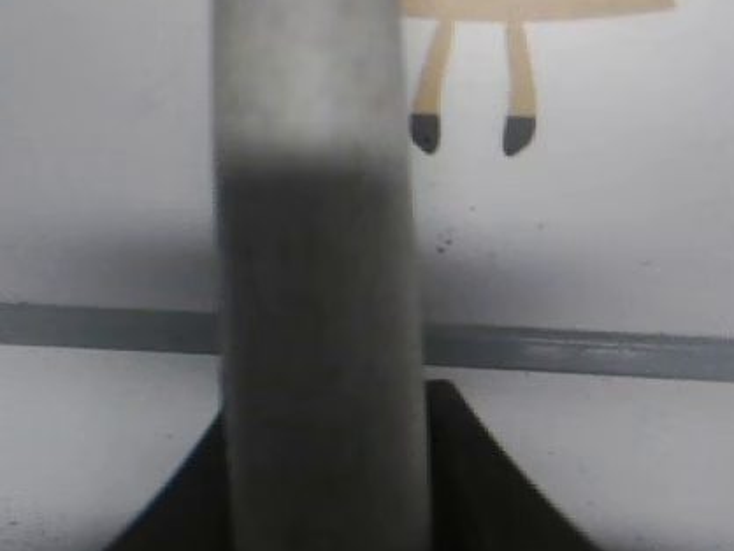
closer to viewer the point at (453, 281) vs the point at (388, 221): the point at (388, 221)
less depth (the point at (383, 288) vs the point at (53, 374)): the point at (383, 288)
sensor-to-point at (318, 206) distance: 7.8 cm
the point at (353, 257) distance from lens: 7.8 cm
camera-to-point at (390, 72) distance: 8.2 cm
